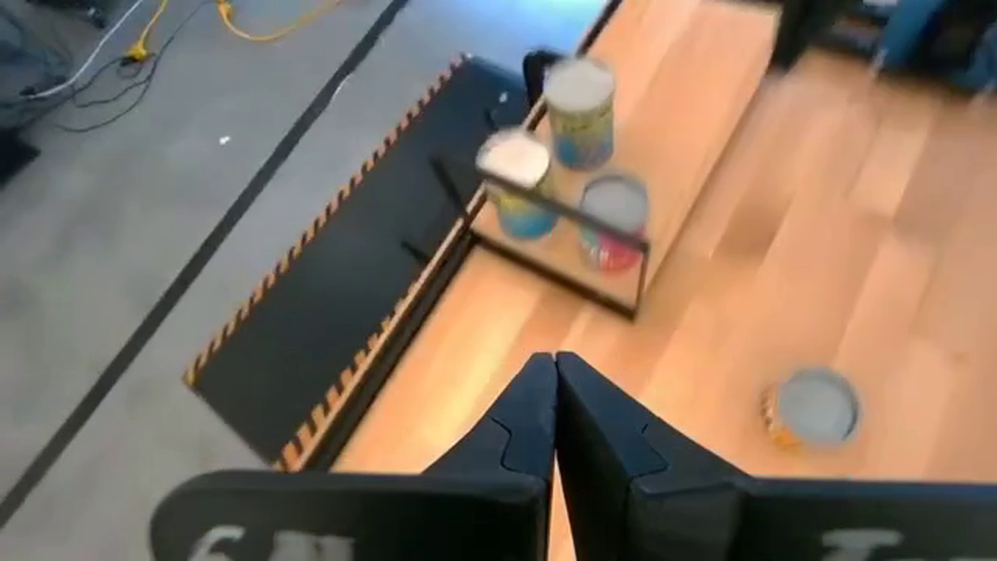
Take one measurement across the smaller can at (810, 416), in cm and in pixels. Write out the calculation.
Physical size ≈ 6.4 cm
Opposite edges: (807, 368), (813, 446)
Apparent size = √((813 - 807)² + (446 - 368)²) = 78 px
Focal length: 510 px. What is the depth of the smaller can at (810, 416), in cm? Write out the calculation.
Depth = focal length · physical size / apparent size = 510 · 6.4 / 78 = 41.8 cm
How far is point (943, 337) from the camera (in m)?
0.467
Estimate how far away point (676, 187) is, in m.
0.528
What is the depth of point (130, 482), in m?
1.495
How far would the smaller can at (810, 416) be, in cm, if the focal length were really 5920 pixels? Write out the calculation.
Depth = focal length · physical size / apparent size = 5920 · 6.4 / 78 = 485.7 cm
